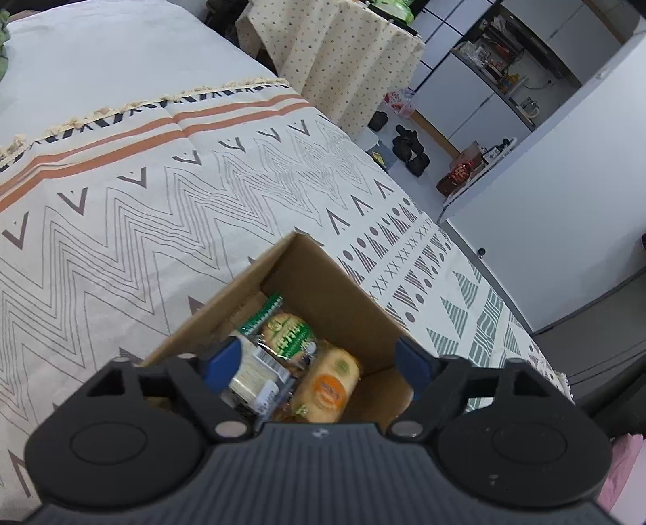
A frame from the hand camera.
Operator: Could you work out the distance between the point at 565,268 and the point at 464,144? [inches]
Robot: ~56.7 in
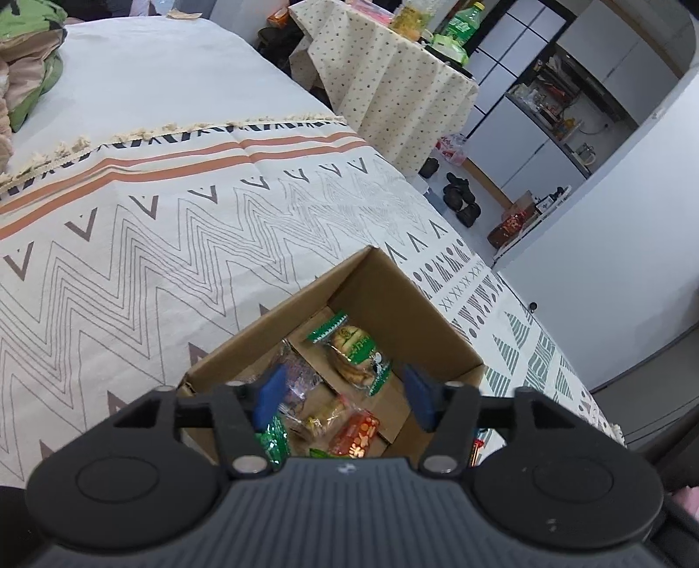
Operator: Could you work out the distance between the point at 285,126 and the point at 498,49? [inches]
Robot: ~114.3 in
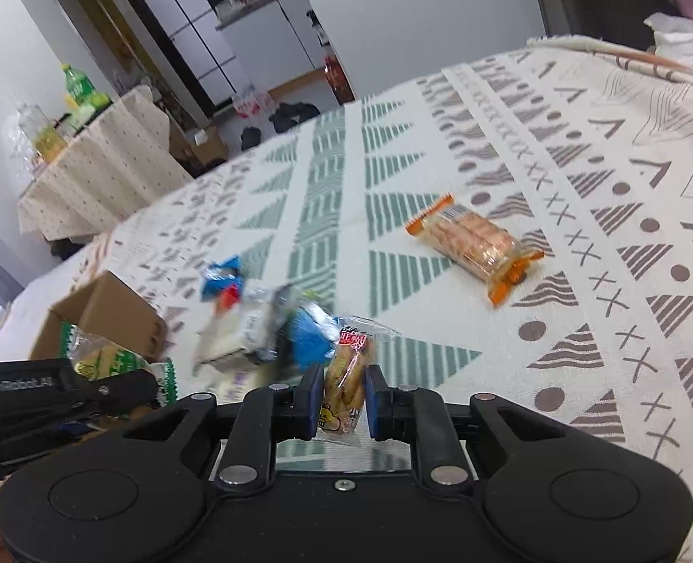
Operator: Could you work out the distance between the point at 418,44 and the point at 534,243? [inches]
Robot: ~52.6 in
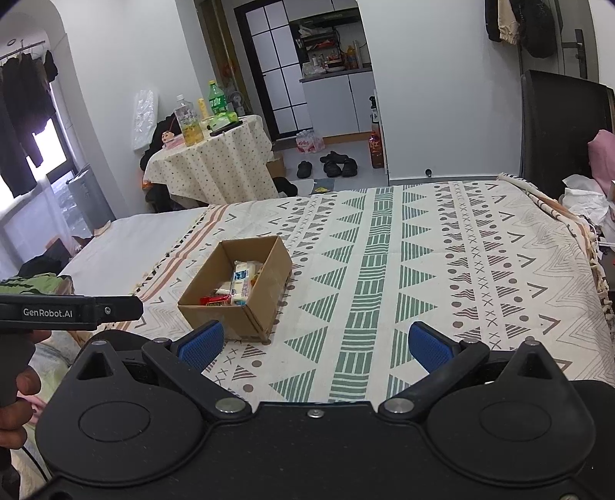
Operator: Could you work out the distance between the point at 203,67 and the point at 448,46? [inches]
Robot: ~62.6 in
